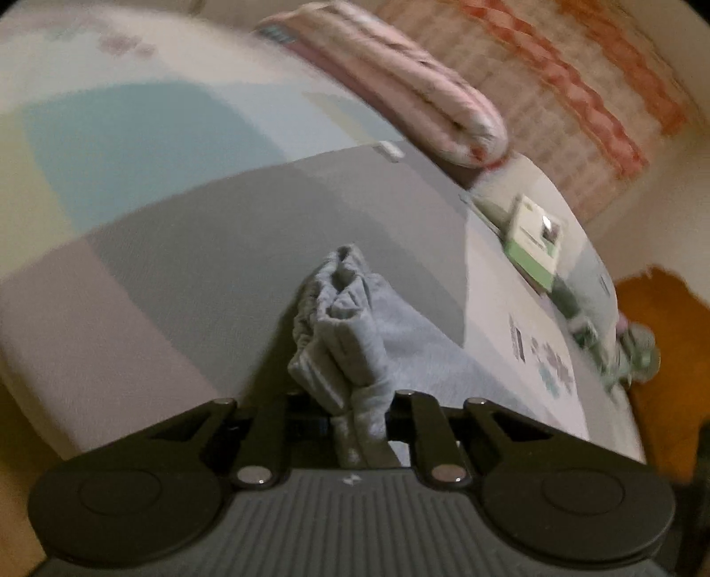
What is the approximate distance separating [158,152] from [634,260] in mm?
2589

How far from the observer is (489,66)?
1.816m

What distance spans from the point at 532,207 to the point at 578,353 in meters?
0.409

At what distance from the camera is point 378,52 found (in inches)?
31.45

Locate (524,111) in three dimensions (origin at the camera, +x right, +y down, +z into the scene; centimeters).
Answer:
(126.5, -139.4, 191.0)

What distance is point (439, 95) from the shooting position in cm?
80.0

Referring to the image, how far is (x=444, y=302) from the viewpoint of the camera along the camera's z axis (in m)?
0.312

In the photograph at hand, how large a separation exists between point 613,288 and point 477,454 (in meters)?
1.162

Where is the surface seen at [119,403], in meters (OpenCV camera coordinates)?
(-0.084, 0.037, 0.093)

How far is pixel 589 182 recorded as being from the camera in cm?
197.1

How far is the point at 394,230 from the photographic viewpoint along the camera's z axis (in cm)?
34.4

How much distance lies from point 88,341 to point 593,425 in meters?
0.683

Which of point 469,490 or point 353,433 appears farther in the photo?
point 353,433

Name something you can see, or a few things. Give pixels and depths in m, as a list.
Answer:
- folded pink quilt (400,80): 0.837 m
- green-and-white booklet (533,235): 0.761 m

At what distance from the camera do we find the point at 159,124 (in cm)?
20.2

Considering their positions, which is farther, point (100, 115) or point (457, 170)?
point (457, 170)

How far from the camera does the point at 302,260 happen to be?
0.697 ft

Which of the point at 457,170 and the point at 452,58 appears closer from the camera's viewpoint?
the point at 457,170
